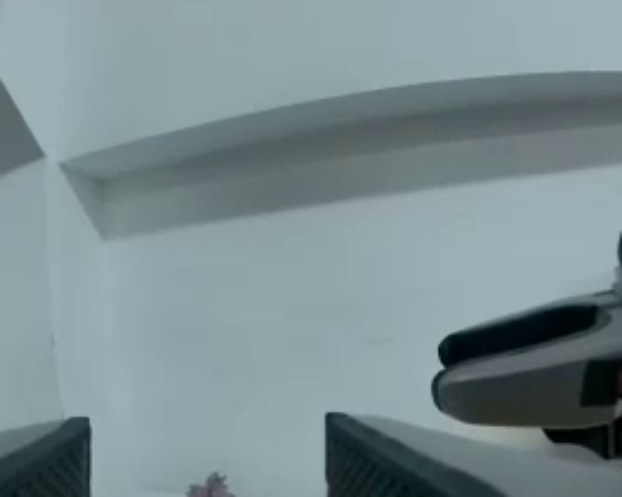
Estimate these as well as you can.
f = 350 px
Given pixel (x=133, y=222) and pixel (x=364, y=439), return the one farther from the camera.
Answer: Pixel (x=133, y=222) lies farther out.
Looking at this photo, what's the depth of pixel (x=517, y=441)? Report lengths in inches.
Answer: 26.5 inches from the camera.
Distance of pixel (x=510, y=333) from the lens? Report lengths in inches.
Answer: Looks like 8.5 inches.
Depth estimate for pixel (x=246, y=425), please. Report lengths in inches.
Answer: 26.7 inches or so.
